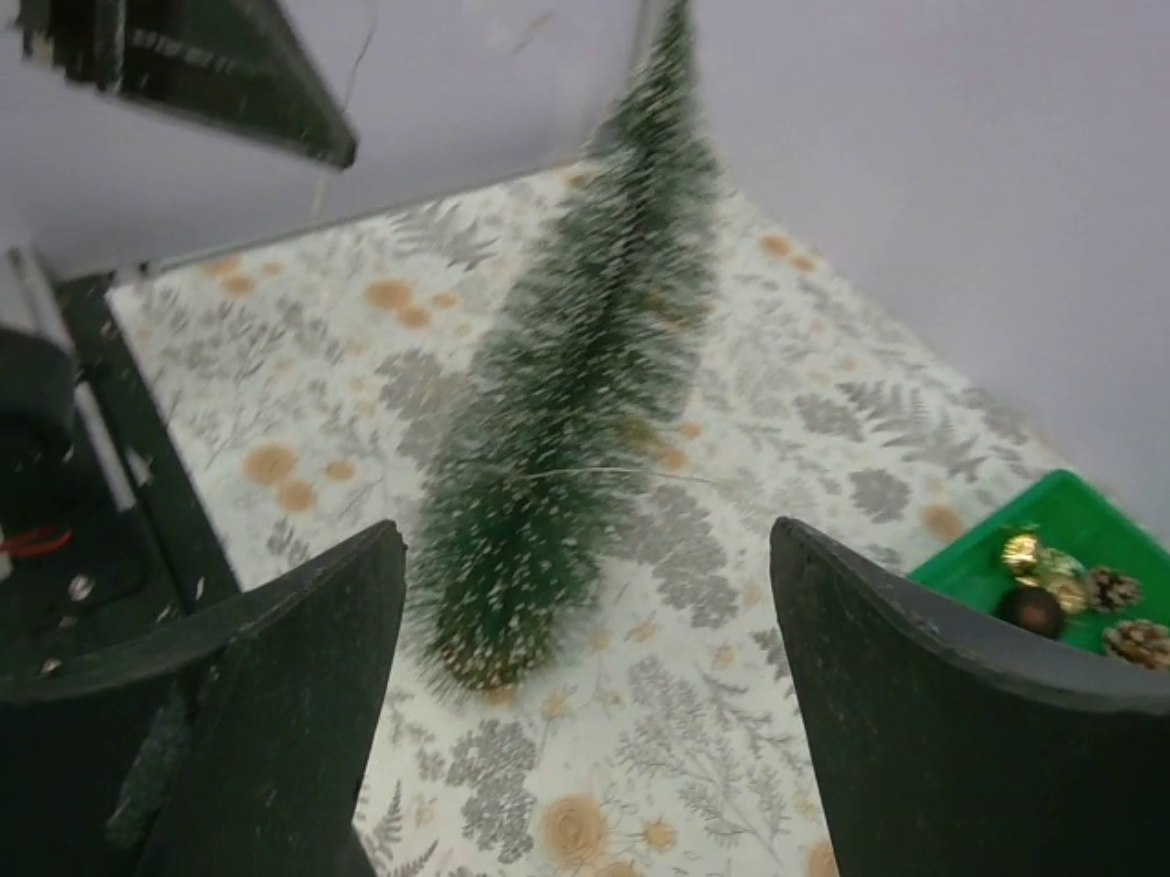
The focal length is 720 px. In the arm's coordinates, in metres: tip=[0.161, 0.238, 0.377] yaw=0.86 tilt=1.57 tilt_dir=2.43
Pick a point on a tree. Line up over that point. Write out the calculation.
Tree: at (582, 369)
Where the gripper would land: (517, 866)
Gap right in the picture: about 0.010 m
Gap up in the picture: about 0.160 m
Picture right, in the arm's axes = (cos(yaw), sin(yaw)) = (cos(0.86), sin(0.86)) = (0.652, 0.758)
Picture up, in the arm's axes = (-sin(yaw), cos(yaw)) = (-0.758, 0.652)
Move = gap right * picture right + gap up * picture up = 0.010 * (0.652, 0.758) + 0.160 * (-0.758, 0.652) = (-0.115, 0.112) m
Target = tip + move = (0.161, 0.238) + (-0.115, 0.112) = (0.046, 0.350) m
Distance to move = sqrt((-0.115)^2 + 0.112^2) = 0.161 m
Lined up to begin with (within 0.02 m)? 0.161 >= 0.02, so no
